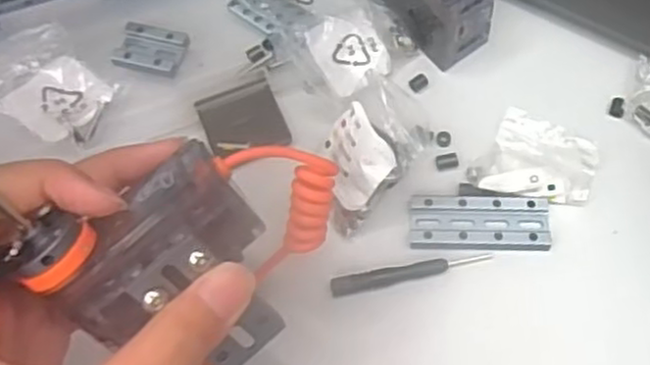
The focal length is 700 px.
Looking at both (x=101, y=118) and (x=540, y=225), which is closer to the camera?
(x=540, y=225)

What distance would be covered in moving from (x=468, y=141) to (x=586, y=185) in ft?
0.20

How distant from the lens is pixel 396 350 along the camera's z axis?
309mm

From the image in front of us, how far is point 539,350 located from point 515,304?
21 millimetres

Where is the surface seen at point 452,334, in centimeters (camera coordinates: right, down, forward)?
(5.6, 6.4, 30.7)

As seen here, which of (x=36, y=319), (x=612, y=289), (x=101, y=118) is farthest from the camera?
(x=101, y=118)

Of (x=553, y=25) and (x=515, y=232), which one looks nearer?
(x=515, y=232)

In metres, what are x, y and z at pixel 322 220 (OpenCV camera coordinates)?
(0.000, 0.013, 0.258)

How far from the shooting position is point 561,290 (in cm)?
30.9

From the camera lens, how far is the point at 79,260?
0.736 ft

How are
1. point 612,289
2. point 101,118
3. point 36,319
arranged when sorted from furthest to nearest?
point 101,118 > point 612,289 > point 36,319

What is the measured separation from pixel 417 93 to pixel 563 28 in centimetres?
9.0

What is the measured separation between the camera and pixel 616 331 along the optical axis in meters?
0.30

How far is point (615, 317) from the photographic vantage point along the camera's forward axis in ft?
1.00

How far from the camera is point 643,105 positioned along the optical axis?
1.102 ft

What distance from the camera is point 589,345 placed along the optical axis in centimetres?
30.0

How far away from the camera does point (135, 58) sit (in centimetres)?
37.2

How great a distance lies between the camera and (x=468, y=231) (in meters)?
0.32

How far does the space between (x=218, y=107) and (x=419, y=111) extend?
10.2 cm

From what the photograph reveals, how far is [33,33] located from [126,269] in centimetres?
20.3

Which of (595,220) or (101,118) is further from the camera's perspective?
(101,118)

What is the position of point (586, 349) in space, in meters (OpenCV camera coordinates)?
(0.113, 0.072, 0.299)

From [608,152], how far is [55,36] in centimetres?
28.5
